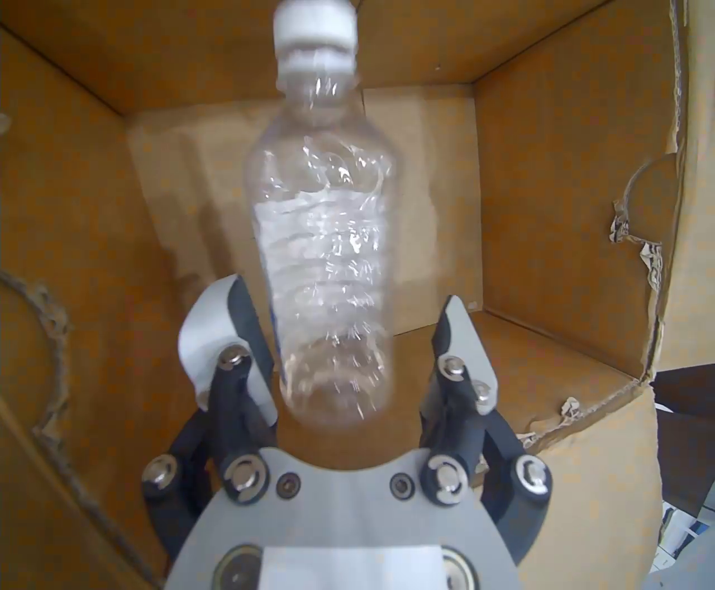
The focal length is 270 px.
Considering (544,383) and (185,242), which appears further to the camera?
(185,242)

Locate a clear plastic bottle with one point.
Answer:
(324,235)

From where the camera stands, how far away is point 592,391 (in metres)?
0.160

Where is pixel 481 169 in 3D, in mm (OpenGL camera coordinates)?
(129, 123, -252)

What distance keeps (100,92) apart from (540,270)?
1.076ft

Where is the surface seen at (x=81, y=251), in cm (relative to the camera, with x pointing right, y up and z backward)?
(-11.7, 2.0, -11.0)

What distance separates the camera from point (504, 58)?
0.189 metres

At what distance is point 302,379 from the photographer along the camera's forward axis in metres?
0.106

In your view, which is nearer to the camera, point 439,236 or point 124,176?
point 124,176

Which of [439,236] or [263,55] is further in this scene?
[439,236]

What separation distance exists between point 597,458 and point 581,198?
0.544 feet

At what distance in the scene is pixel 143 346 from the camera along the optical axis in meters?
0.142

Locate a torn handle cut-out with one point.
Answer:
[642, 201]

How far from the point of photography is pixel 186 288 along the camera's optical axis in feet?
0.688

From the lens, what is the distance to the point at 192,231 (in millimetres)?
202

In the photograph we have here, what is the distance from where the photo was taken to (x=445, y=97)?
0.228m

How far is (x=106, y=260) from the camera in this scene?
0.419ft

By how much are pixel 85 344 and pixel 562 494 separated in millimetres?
241

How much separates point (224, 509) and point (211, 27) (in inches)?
7.21
